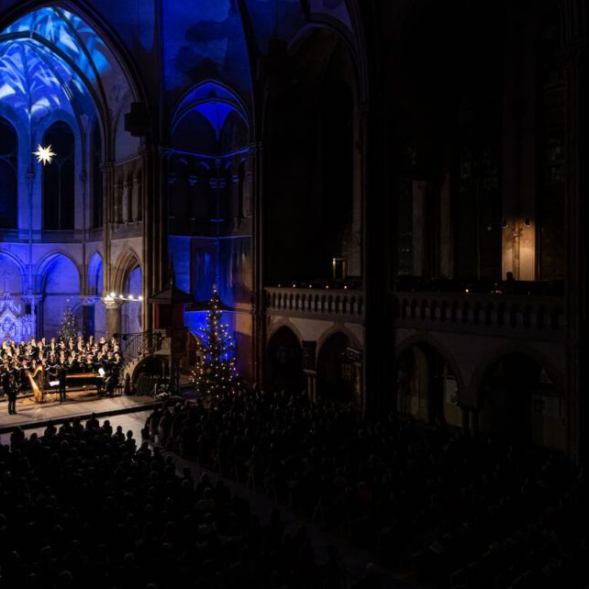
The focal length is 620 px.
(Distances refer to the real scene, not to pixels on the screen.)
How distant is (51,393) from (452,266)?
16.7 meters

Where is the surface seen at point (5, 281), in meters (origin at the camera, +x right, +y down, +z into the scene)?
(-16.05, -0.74, 34.67)

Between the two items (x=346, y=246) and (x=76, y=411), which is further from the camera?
(x=346, y=246)

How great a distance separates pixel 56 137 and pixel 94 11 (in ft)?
37.1

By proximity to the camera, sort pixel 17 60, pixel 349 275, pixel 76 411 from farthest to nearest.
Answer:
pixel 17 60 > pixel 349 275 > pixel 76 411

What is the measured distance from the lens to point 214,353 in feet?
77.1

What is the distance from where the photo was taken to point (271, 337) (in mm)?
26084

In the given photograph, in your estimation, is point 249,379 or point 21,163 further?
point 21,163

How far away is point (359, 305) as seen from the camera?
2145cm

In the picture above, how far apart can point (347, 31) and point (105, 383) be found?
16240 millimetres

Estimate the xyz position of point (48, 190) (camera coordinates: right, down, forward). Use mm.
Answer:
(-14178, -5993, 35971)

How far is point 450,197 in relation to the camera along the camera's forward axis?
24.2 meters

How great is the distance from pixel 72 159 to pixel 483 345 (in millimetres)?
27318

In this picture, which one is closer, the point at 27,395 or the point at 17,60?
the point at 27,395

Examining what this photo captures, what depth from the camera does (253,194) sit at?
26.8 metres

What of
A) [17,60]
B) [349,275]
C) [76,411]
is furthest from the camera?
[17,60]

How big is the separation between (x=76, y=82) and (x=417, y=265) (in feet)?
68.4

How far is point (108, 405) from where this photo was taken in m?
23.7

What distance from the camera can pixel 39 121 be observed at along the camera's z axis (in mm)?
35529

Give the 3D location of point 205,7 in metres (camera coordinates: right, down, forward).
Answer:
(-3.72, -11.93, 25.98)

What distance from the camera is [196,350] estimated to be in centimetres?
2673

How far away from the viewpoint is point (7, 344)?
1152 inches

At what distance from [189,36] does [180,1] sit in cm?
148
